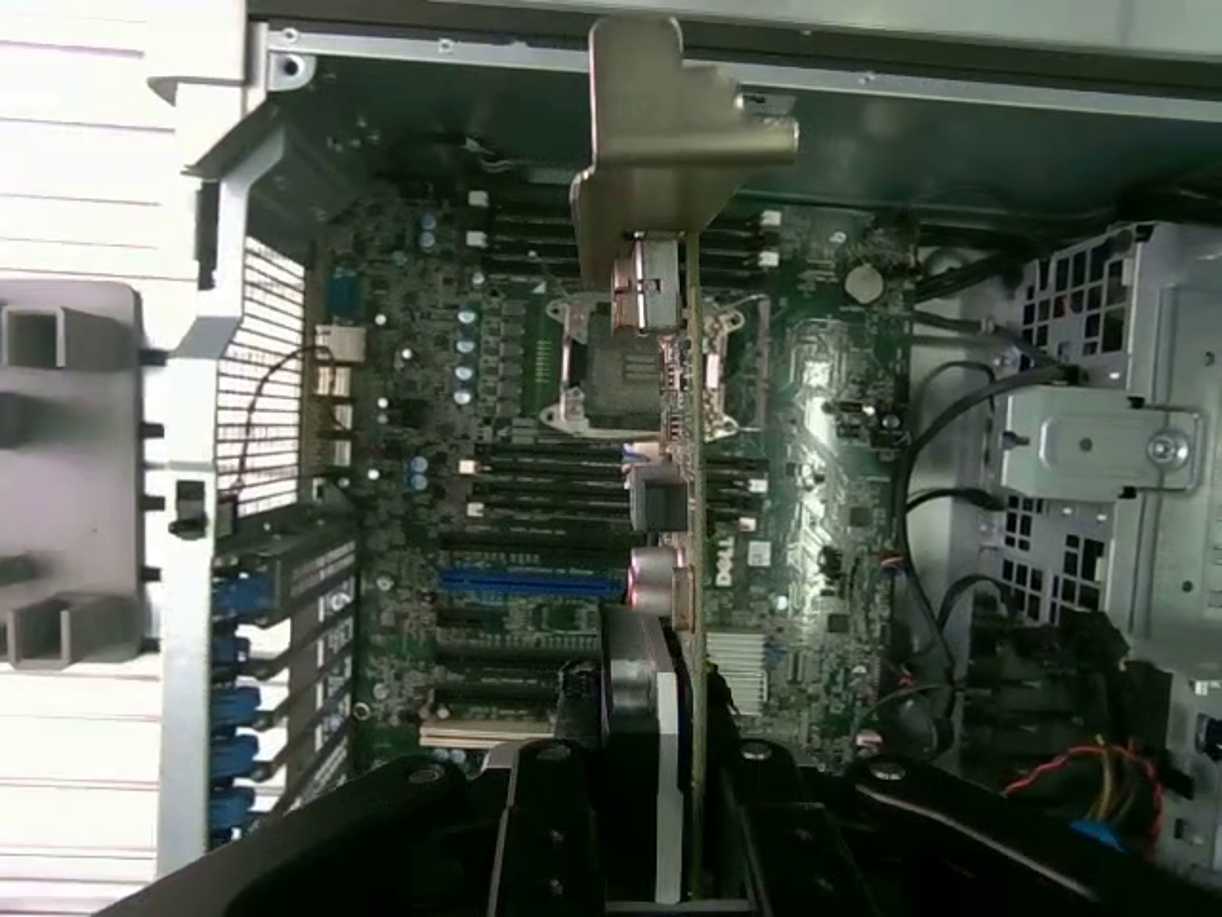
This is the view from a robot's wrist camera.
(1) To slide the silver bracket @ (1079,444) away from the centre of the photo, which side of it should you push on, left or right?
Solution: Left
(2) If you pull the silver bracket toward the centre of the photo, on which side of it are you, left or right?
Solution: Left
